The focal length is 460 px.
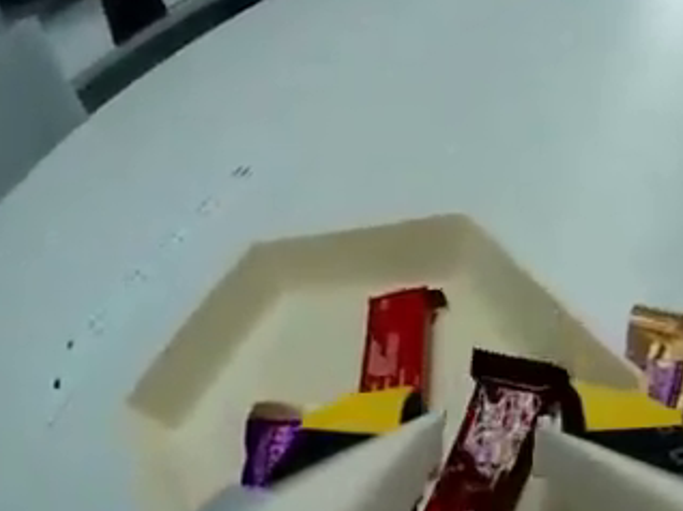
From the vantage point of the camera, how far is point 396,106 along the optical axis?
357 millimetres

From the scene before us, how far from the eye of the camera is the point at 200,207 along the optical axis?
0.35 m

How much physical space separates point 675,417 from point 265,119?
1.370ft

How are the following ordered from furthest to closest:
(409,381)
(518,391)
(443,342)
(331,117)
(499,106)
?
(331,117), (499,106), (443,342), (409,381), (518,391)

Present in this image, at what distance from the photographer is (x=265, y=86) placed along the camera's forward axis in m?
0.49

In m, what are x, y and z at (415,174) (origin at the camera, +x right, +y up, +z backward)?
(0.047, 0.052, -0.285)

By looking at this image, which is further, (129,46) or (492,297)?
(129,46)

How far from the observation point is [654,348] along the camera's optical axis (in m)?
0.14

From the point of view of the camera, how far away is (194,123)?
490mm

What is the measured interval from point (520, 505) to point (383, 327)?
0.09 m

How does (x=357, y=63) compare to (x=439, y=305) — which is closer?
(x=439, y=305)

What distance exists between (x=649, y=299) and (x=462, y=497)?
0.394ft

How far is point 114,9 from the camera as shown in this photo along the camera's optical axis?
5.979 feet

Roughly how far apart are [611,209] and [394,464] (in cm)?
19.4

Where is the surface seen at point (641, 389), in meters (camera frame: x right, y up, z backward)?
(0.092, -0.048, -0.119)

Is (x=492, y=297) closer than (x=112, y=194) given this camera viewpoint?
Yes

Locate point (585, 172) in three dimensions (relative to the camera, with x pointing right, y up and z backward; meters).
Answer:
(0.141, 0.047, -0.233)

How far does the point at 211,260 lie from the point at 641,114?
12.22 inches

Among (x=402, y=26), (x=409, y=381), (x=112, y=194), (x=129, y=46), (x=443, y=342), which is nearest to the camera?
(x=409, y=381)

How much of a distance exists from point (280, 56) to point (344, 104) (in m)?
0.22

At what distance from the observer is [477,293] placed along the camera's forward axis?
196mm

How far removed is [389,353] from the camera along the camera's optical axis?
0.599 feet

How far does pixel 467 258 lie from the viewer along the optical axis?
0.20 m
